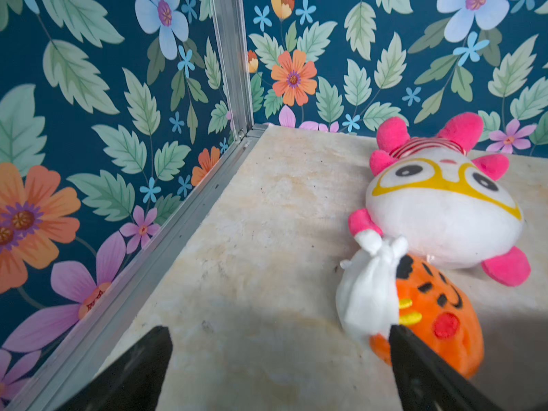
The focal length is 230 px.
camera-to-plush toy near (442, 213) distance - 17.4 centimeters
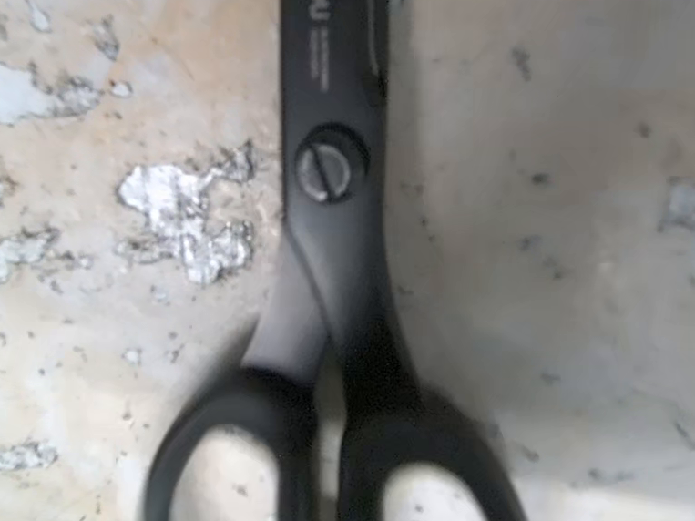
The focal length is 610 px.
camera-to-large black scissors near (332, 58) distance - 8.2 centimeters
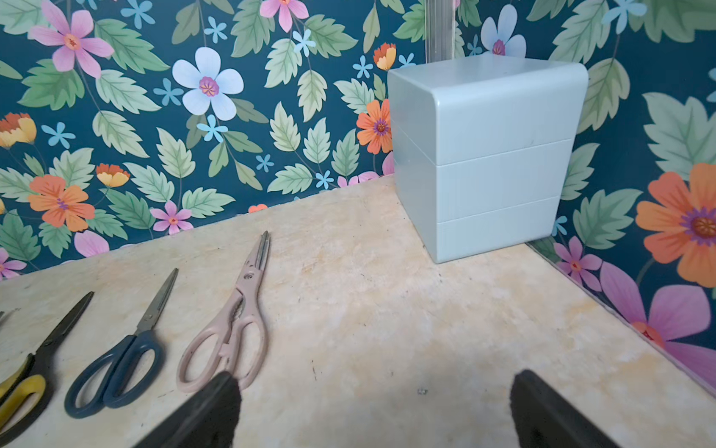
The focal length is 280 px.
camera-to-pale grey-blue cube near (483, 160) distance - 26.2 centimeters
